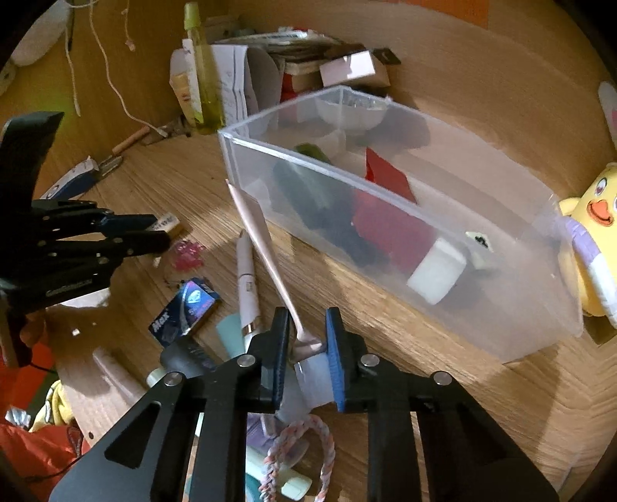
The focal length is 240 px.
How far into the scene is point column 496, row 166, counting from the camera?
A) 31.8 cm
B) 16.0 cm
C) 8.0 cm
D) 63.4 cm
B
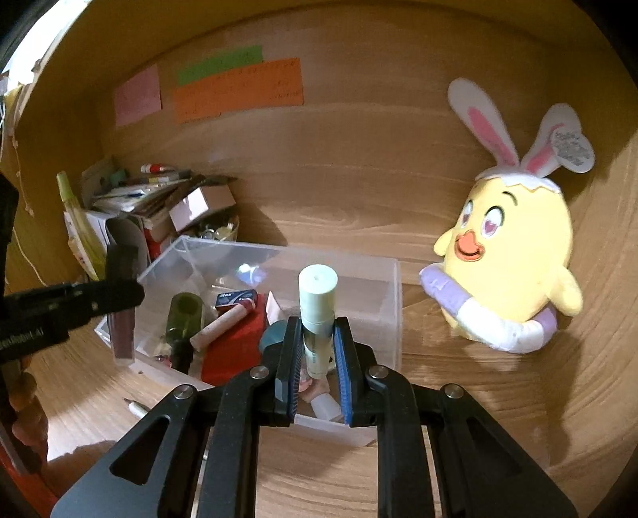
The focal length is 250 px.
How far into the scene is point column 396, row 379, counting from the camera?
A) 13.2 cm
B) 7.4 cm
B
